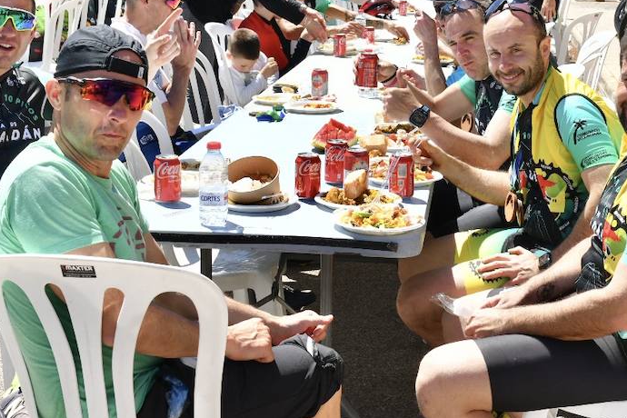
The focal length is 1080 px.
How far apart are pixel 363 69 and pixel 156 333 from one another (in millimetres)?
3698

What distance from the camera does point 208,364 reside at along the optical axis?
2.49 m

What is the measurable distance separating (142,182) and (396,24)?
17.5 feet

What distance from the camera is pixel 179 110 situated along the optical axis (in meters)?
5.20

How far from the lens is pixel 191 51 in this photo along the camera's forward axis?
5.04m

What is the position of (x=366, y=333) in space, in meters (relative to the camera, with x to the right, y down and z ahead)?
(0.24, 0.55, 4.82)

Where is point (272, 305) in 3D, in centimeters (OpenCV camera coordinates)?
(-16, 38, 433)

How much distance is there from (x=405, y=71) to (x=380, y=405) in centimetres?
179

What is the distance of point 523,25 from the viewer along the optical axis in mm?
3578

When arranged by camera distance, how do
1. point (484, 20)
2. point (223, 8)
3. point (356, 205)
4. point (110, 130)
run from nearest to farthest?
point (110, 130) < point (356, 205) < point (484, 20) < point (223, 8)

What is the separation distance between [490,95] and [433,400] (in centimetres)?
215

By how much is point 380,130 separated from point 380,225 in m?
1.59

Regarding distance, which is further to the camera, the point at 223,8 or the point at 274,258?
the point at 223,8

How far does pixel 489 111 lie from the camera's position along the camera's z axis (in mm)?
4751

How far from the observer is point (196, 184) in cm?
371

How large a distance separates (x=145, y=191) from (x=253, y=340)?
1.25 meters

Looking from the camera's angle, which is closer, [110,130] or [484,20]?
[110,130]

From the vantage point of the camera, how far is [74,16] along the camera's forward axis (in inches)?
370

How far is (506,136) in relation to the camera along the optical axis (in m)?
4.22

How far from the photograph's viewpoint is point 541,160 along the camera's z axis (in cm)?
359

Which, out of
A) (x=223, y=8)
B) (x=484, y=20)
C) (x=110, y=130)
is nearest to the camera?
(x=110, y=130)

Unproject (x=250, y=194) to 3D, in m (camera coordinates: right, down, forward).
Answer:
(-0.20, -0.05, 3.50)

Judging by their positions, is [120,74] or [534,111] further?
[534,111]
